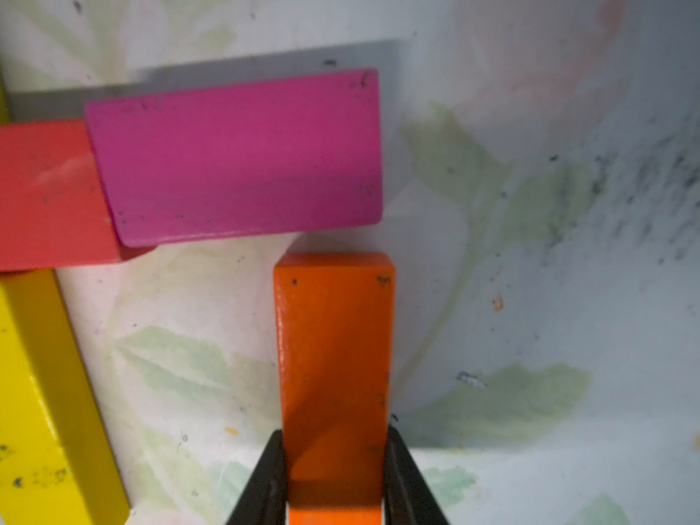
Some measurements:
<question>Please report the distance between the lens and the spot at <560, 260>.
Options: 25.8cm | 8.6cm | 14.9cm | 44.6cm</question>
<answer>8.6cm</answer>
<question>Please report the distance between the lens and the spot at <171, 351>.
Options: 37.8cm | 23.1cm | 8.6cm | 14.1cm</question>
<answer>8.6cm</answer>
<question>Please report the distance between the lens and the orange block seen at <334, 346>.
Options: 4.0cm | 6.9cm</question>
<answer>6.9cm</answer>
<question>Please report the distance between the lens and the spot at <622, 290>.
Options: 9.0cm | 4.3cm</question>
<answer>9.0cm</answer>
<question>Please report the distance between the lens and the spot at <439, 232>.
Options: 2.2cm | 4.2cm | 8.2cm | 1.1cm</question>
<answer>8.2cm</answer>
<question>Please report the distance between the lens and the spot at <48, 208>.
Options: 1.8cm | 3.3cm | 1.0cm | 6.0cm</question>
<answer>6.0cm</answer>
